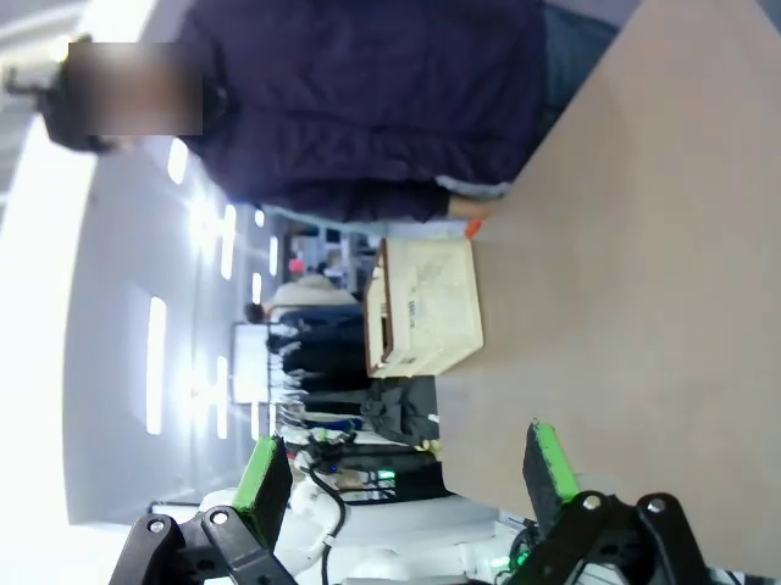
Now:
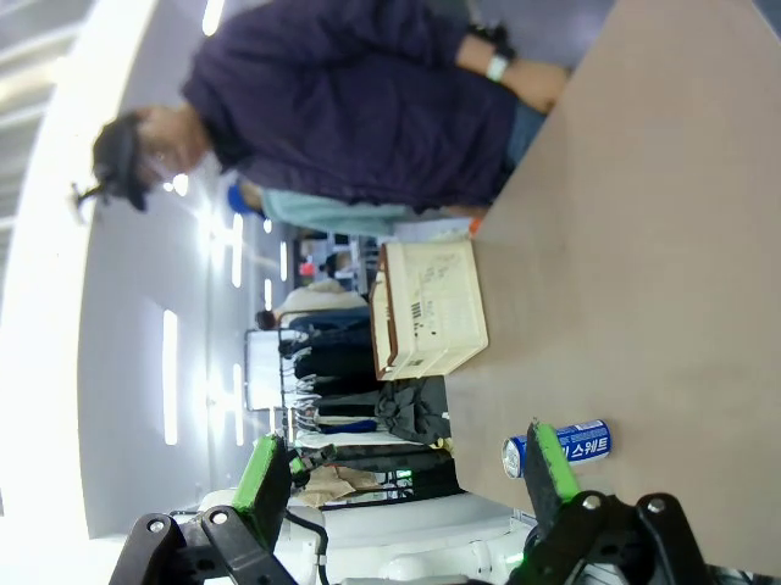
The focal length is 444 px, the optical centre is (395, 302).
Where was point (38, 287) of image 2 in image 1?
[28, 268]
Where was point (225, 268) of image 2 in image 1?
[215, 259]
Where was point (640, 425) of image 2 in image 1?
[640, 428]
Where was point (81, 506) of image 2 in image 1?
[60, 492]
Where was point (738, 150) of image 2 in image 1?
[752, 159]
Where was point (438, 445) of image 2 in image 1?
[423, 447]
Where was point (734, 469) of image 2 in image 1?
[736, 472]
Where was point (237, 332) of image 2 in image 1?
[224, 324]
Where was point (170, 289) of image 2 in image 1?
[159, 277]
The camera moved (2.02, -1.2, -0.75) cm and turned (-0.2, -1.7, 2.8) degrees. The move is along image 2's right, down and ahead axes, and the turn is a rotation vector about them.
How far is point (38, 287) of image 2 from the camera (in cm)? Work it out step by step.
Same point in image 1: (28, 268)
Lens distortion: too large to triangulate
Depth ~ 181.3 cm
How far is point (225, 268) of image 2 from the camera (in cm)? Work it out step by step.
Same point in image 1: (215, 259)
Lens distortion: too large to triangulate
Depth ~ 353.9 cm
